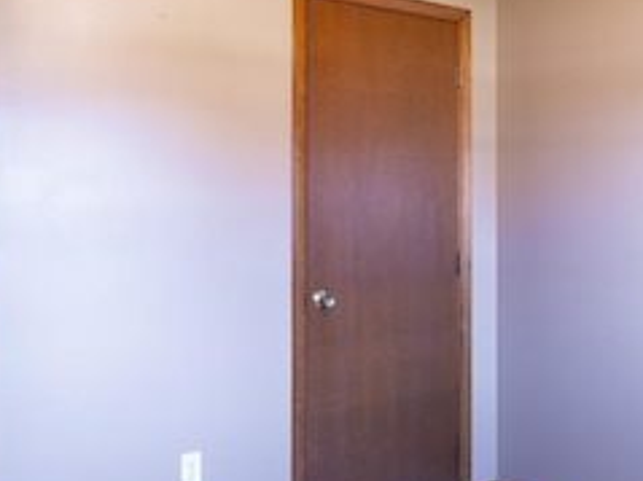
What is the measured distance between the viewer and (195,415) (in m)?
2.78

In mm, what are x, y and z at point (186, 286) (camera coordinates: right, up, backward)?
(-457, -148, -2737)

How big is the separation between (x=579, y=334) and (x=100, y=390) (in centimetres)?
182

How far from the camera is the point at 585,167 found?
313cm

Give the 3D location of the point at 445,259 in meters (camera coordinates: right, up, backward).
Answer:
(0.52, -0.07, -3.41)

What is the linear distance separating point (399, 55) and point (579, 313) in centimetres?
125

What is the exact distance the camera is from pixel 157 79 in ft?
8.67

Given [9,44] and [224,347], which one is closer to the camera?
[9,44]

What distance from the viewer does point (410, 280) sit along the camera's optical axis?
3.32m

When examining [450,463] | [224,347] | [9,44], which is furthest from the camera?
[450,463]

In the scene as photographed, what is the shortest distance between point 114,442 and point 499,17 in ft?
7.73

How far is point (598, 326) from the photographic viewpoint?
122 inches

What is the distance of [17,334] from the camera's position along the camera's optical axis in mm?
2429

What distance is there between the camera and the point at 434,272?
11.1 feet

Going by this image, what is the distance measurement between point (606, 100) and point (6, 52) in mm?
2141

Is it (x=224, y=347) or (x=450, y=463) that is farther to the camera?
(x=450, y=463)

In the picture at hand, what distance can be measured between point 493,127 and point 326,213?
94 centimetres

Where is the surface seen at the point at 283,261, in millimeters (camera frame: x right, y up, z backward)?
(-138, -72, -2953)

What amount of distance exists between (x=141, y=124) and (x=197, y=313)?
666mm

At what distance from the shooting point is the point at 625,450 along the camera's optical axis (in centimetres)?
302

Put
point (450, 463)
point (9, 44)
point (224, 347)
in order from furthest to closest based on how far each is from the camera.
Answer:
point (450, 463) → point (224, 347) → point (9, 44)

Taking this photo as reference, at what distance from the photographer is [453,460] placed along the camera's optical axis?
3.48m
